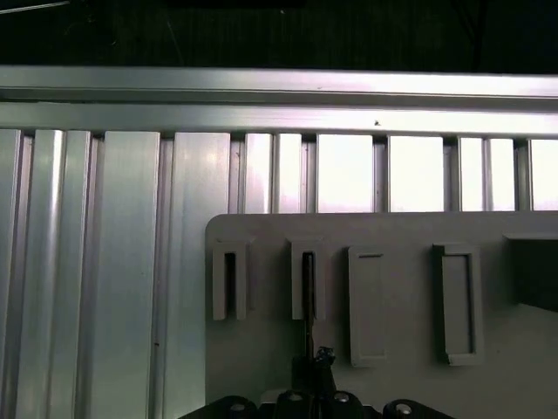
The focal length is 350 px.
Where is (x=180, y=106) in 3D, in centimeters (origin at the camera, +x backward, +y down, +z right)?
(-18.7, -5.8, -5.3)

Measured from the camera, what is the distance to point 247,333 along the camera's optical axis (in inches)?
7.01

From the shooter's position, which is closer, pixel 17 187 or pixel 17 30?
pixel 17 187

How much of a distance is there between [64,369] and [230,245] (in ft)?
0.379

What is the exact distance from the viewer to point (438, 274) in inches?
6.96

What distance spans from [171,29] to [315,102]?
3.232 ft

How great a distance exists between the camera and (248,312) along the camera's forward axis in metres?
0.176

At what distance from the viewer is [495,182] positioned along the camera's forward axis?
19.0cm

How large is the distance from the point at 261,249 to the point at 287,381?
70mm

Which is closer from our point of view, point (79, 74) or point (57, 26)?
point (79, 74)

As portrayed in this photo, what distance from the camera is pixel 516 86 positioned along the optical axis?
19.2 centimetres

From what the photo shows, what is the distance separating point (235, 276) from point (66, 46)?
1.132 meters

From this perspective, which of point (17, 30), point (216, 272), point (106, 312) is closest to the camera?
point (216, 272)

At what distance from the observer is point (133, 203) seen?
0.605 ft

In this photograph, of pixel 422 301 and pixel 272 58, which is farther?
pixel 272 58

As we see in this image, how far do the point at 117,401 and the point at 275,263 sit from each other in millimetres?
112

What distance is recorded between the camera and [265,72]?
0.188 meters

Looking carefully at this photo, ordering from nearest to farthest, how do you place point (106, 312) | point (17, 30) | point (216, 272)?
point (216, 272), point (106, 312), point (17, 30)

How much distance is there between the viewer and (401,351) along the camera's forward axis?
17.9cm

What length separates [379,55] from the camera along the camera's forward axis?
0.995 metres

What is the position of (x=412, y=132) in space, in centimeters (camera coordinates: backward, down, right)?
(-19.0, -4.5, 7.4)

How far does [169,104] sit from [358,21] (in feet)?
3.273

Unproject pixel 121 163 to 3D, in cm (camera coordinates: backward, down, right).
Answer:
(-18.5, -2.7, -8.5)
